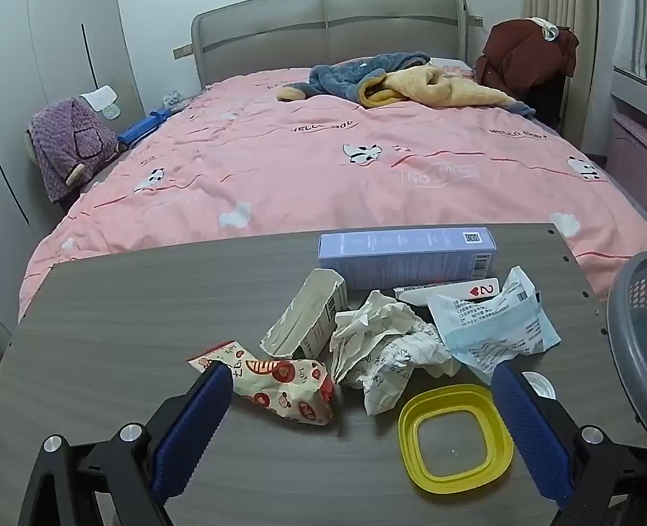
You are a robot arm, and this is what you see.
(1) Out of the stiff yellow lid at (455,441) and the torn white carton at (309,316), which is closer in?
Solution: stiff yellow lid
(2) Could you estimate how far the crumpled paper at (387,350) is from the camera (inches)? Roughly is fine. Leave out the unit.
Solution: 8
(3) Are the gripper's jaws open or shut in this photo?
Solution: Open
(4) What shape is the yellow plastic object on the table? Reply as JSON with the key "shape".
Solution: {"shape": "rounded square"}
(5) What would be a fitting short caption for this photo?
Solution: Litter on a bedroom table
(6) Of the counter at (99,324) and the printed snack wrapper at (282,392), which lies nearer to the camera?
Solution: printed snack wrapper
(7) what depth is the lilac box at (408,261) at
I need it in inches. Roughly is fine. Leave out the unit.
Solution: 10
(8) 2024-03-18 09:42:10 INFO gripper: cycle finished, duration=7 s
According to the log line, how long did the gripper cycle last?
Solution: The gripper cycle lasted 7 s.
